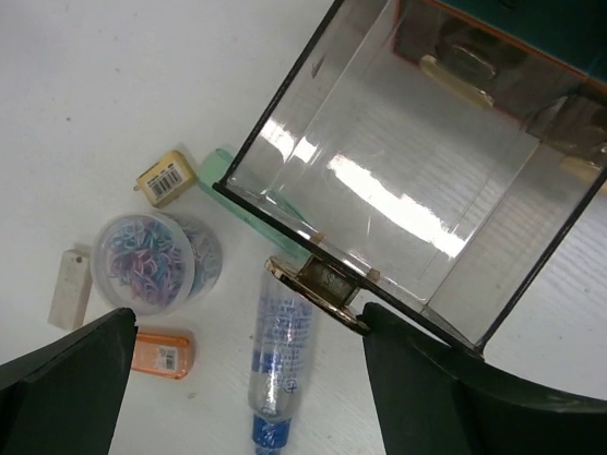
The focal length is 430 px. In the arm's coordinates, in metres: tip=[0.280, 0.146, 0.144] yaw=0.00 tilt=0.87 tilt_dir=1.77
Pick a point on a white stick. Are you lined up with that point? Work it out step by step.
White stick: pixel (71, 289)
Going straight down, the gripper lands at: (294, 288)
Gap right in the picture ≈ -0.156 m
Gap up in the picture ≈ -0.004 m
Picture right, in the arm's axes = (cos(yaw), sin(yaw)) = (cos(0.00), sin(0.00)) = (1.000, 0.000)
Picture up, in the arm's axes = (-sin(yaw), cos(yaw)) = (0.000, 1.000)
Move = gap right * picture right + gap up * picture up = -0.156 * (1.000, 0.000) + (-0.004) * (0.000, 1.000) = (-0.156, -0.004) m
Goal = tip + move = (0.280, 0.146) + (-0.156, -0.004) = (0.124, 0.142) m
Distance to move = sqrt((-0.156)^2 + (-0.004)^2) = 0.156 m
Lined up (within 0.02 m)? 0.156 >= 0.02, so no
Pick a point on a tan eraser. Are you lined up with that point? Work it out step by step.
Tan eraser: pixel (165, 178)
Going straight down, the gripper lands at: (294, 288)
Gap right in the picture ≈ -0.081 m
Gap up in the picture ≈ 0.066 m
Picture right, in the arm's axes = (cos(yaw), sin(yaw)) = (cos(0.00), sin(0.00)) = (1.000, 0.000)
Picture up, in the arm's axes = (-sin(yaw), cos(yaw)) = (0.000, 1.000)
Move = gap right * picture right + gap up * picture up = -0.081 * (1.000, 0.000) + 0.066 * (0.000, 1.000) = (-0.081, 0.066) m
Goal = tip + move = (0.280, 0.146) + (-0.081, 0.066) = (0.199, 0.212) m
Distance to move = sqrt((-0.081)^2 + 0.066^2) = 0.104 m
Lined up (within 0.02 m)? 0.104 >= 0.02, so no
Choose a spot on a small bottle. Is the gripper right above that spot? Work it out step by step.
Small bottle: pixel (280, 360)
Going straight down, the gripper lands at: (294, 288)
Gap right in the picture ≈ -0.009 m
Gap up in the picture ≈ -0.042 m
Picture right, in the arm's axes = (cos(yaw), sin(yaw)) = (cos(0.00), sin(0.00)) = (1.000, 0.000)
Picture up, in the arm's axes = (-sin(yaw), cos(yaw)) = (0.000, 1.000)
Move = gap right * picture right + gap up * picture up = -0.009 * (1.000, 0.000) + (-0.042) * (0.000, 1.000) = (-0.009, -0.042) m
Goal = tip + move = (0.280, 0.146) + (-0.009, -0.042) = (0.271, 0.104) m
Distance to move = sqrt((-0.009)^2 + (-0.042)^2) = 0.043 m
Lined up (within 0.02 m)? 0.043 >= 0.02, so no
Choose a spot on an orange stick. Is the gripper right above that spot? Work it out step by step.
Orange stick: pixel (164, 355)
Going straight down, the gripper lands at: (294, 288)
Gap right in the picture ≈ -0.088 m
Gap up in the picture ≈ -0.046 m
Picture right, in the arm's axes = (cos(yaw), sin(yaw)) = (cos(0.00), sin(0.00)) = (1.000, 0.000)
Picture up, in the arm's axes = (-sin(yaw), cos(yaw)) = (0.000, 1.000)
Move = gap right * picture right + gap up * picture up = -0.088 * (1.000, 0.000) + (-0.046) * (0.000, 1.000) = (-0.088, -0.046) m
Goal = tip + move = (0.280, 0.146) + (-0.088, -0.046) = (0.192, 0.100) m
Distance to move = sqrt((-0.088)^2 + (-0.046)^2) = 0.099 m
Lined up (within 0.02 m)? 0.099 >= 0.02, so no
